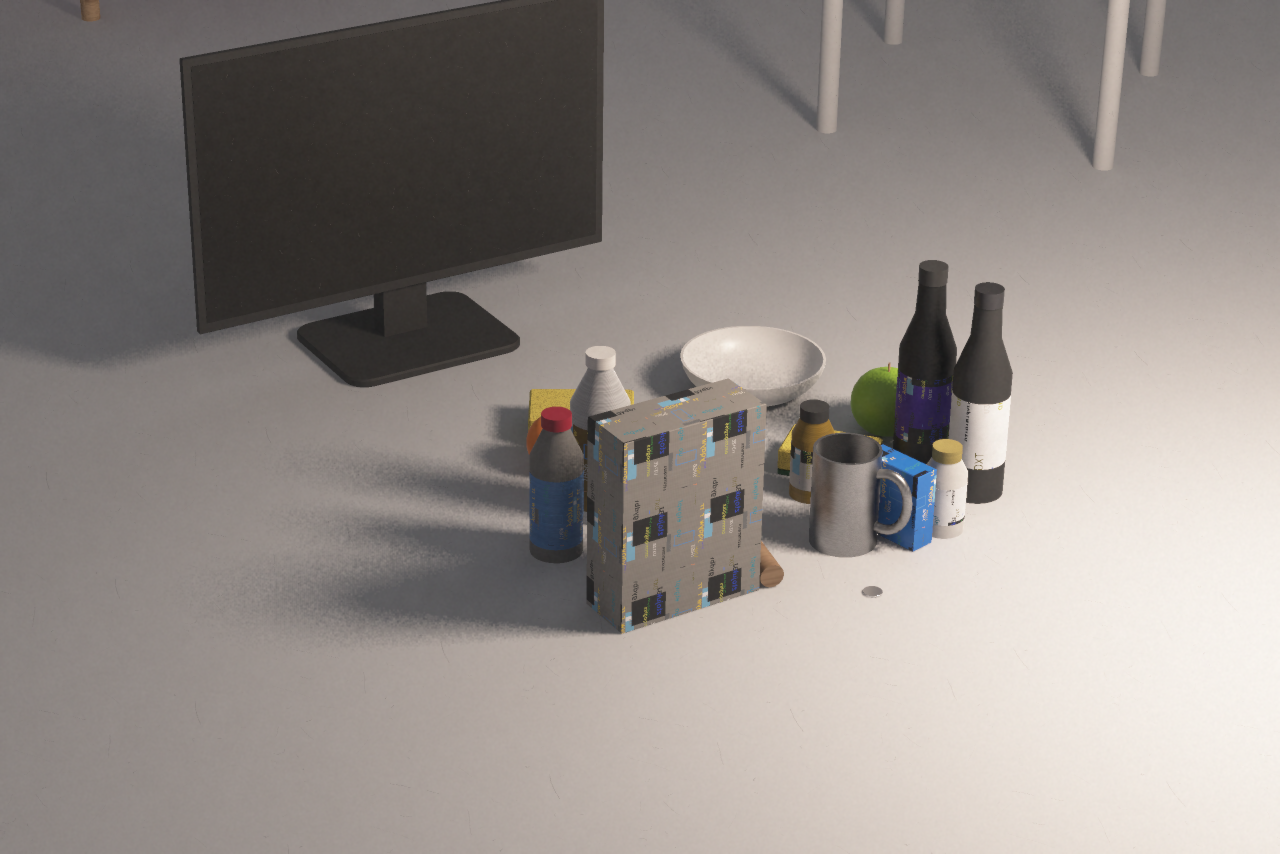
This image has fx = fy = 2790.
The segment joining the mug at pixel (850, 495) and the bottle at pixel (949, 488) has a length of 0.1 meters.
Along the camera's viewing axis, the bottle at pixel (949, 488) is 2.8 meters out.
The mug at pixel (850, 495) is at a depth of 2.8 meters.
The distance between the lens and the monitor at pixel (393, 175) is 3.1 meters.
The actual distance between the monitor at pixel (393, 175) and the point at (925, 534) is close to 0.7 meters.
